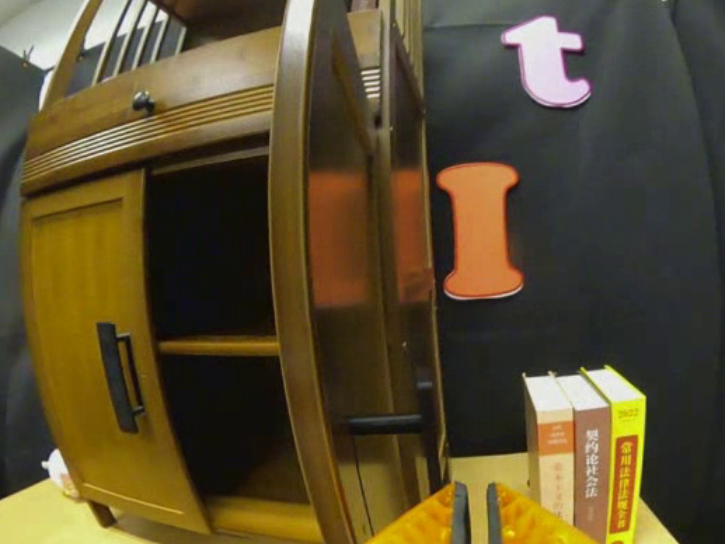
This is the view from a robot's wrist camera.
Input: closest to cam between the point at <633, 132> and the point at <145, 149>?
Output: The point at <145, 149>, it seems.
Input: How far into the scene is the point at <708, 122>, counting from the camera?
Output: The depth is 742 millimeters.
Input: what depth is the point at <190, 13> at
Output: I'd estimate 854 millimeters.
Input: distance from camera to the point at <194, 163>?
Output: It's about 447 millimeters away.
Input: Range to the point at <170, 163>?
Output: Estimated at 455 millimeters.
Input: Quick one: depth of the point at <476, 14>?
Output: 878 millimeters, roughly.
